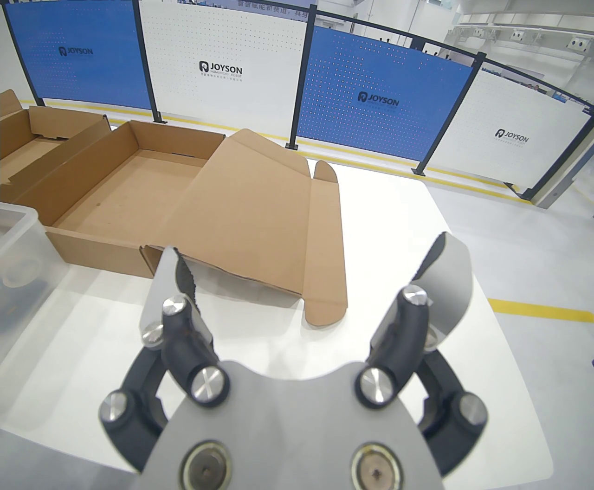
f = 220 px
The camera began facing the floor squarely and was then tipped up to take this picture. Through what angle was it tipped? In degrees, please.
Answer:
Around 42 degrees.
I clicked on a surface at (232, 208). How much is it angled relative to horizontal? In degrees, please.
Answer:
Around 16 degrees.
